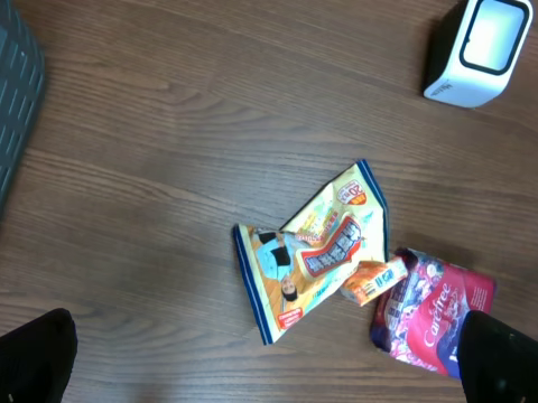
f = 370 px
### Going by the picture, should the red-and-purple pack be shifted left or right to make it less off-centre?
Left.

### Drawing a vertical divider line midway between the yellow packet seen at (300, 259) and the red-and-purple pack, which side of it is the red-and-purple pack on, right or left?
Right.

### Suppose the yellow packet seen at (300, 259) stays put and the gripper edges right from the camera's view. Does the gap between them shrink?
Yes.

